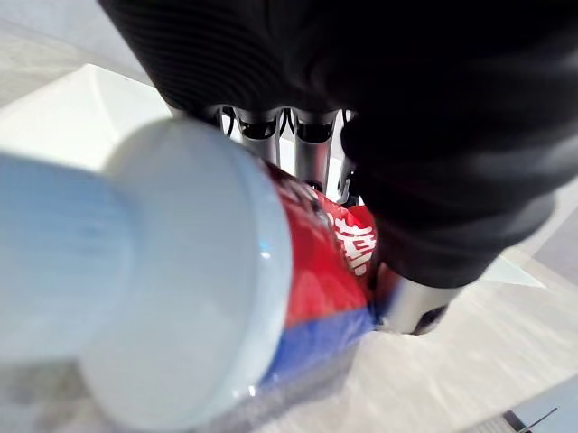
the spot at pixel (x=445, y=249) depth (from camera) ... 61 mm
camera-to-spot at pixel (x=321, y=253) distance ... 66 mm
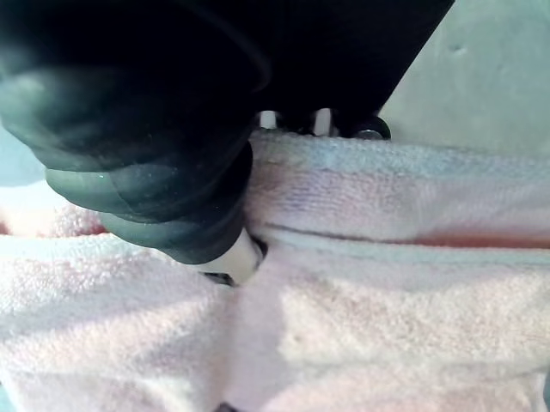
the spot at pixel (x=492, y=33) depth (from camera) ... 165 mm
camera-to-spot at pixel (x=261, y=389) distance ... 145 mm
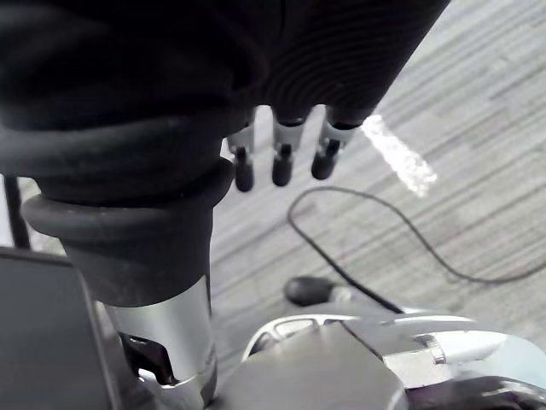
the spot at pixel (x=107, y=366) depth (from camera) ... 423 mm
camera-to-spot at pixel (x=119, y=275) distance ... 64 mm
